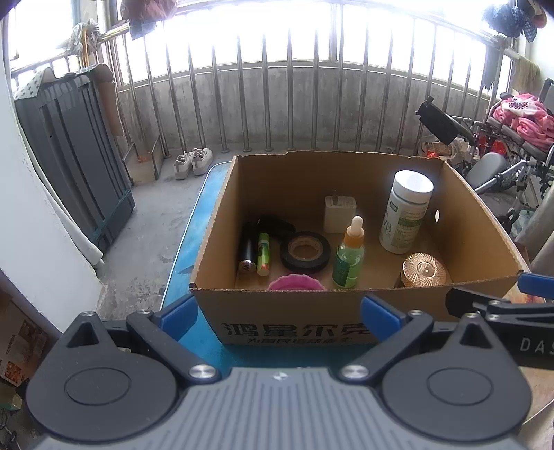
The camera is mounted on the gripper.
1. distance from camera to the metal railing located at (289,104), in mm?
1568 millimeters
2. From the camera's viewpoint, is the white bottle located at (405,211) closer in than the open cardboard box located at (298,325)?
Nope
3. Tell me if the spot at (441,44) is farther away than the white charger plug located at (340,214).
Yep
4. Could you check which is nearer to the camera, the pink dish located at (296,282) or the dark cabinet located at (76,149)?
The pink dish
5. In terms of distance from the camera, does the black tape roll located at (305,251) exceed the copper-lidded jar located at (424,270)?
Yep
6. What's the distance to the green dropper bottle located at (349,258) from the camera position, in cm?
27.0 centimeters
